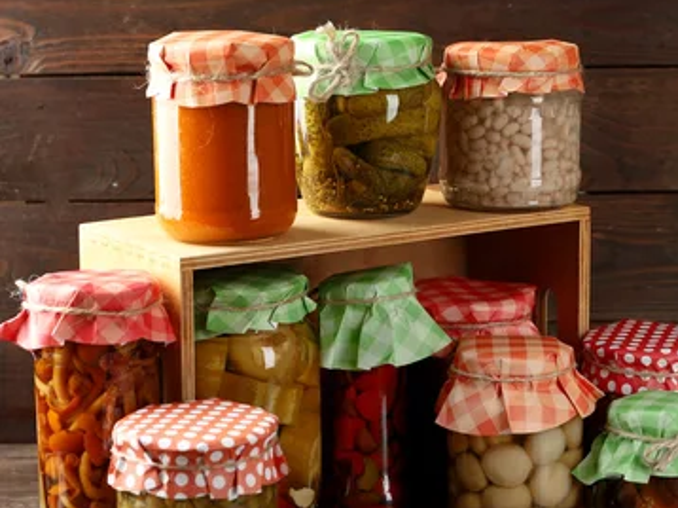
What's the camera depth reading for the jar of white mushroom seen at (516, 446)? In m, please. A rough figure will do.
1.7

How far is the jar of red pepper seen at (370, 393) away from the jar of vegetable mix seen at (266, 368)? In m, please. A rough figure will do.
0.1

How far should the jaws open to grab the jar with orange sauce seen at (224, 135)? In m, please. A rough figure will do.
0.1

What is the true 3D distance from the jar with orange sauce seen at (224, 135) to the jar of white mushroom seen at (516, 446)? In m, please. A rough figure will do.
0.3

What's the distance to the wooden crate from the camera position? In m, please. A rough figure will do.
1.9

